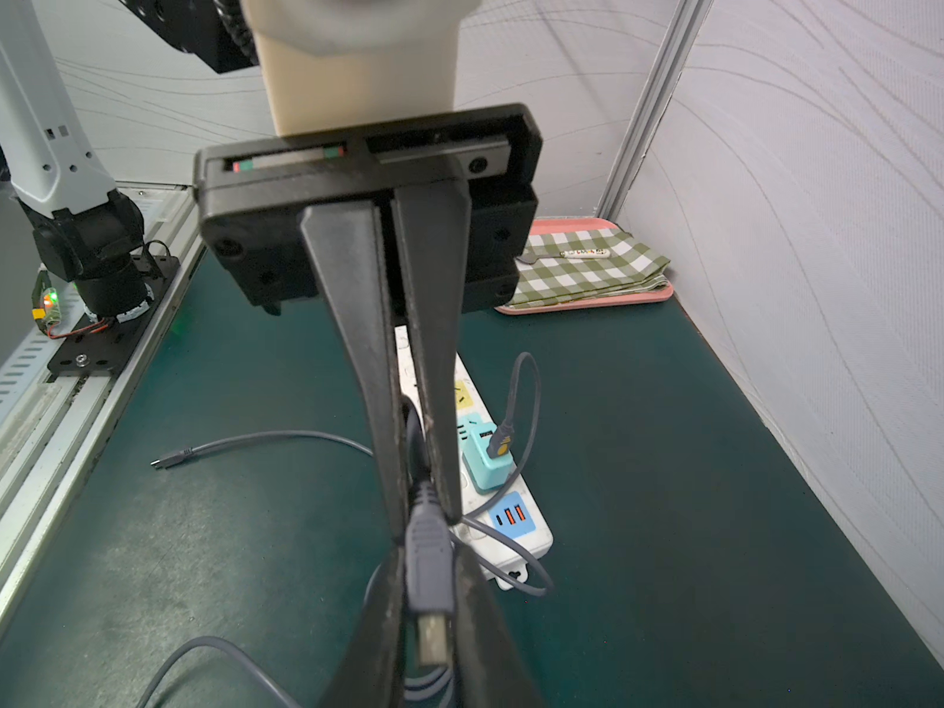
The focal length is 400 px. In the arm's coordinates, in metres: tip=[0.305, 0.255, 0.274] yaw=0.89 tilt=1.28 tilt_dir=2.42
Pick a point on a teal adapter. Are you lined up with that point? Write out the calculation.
Teal adapter: at (487, 467)
Where the gripper would land if lowered straight down: (426, 572)
Error right in the picture ~ 0.084 m
Error up in the picture ~ 0.150 m
Picture right, in the arm's axes = (cos(yaw), sin(yaw)) = (cos(0.89), sin(0.89)) = (0.629, 0.777)
Picture up, in the arm's axes = (-sin(yaw), cos(yaw)) = (-0.777, 0.629)
Move = error right * picture right + error up * picture up = 0.084 * (0.629, 0.777) + 0.150 * (-0.777, 0.629) = (-0.064, 0.160) m
Target = tip + move = (0.305, 0.255) + (-0.064, 0.160) = (0.241, 0.415) m
Distance to move = sqrt((-0.064)**2 + 0.160**2) = 0.172 m
Lined up (within 0.02 m)? 0.172 >= 0.02, so no
